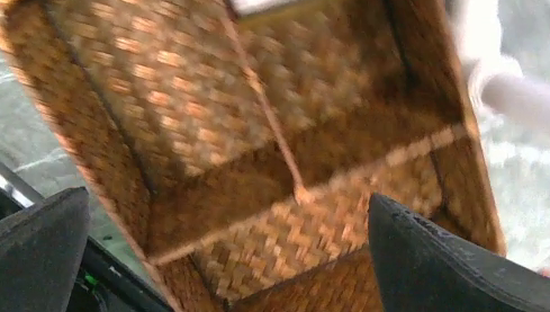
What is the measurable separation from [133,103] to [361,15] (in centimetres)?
15.2

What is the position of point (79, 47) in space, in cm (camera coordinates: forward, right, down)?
(28.0, -11.6, -6.4)

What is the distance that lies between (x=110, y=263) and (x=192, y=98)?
0.458 feet

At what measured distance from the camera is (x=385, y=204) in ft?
0.439

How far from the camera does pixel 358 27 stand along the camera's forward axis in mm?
304

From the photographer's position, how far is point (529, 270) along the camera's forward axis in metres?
0.091

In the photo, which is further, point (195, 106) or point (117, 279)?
point (117, 279)

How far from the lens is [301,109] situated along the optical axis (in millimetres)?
321

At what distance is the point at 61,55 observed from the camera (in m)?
0.267

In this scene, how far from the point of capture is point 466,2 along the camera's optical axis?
0.945 feet

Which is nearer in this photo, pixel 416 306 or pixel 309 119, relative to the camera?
pixel 416 306

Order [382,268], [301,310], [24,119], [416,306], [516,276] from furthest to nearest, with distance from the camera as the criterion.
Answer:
[301,310], [24,119], [382,268], [416,306], [516,276]

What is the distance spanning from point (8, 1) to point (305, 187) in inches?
6.52

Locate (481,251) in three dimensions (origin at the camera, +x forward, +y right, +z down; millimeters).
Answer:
(100, 41, 19)

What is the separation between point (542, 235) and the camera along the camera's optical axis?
40.3 centimetres

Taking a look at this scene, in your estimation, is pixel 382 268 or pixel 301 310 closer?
pixel 382 268

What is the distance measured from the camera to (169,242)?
0.879 ft

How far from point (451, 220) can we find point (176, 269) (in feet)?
0.640

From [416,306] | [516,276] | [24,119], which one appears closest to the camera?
[516,276]

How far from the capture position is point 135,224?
0.268 meters

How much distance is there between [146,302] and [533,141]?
311 millimetres

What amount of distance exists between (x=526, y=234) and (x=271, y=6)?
29.0 cm

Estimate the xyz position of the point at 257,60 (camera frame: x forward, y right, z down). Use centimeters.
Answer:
(30.3, -1.2, -6.0)
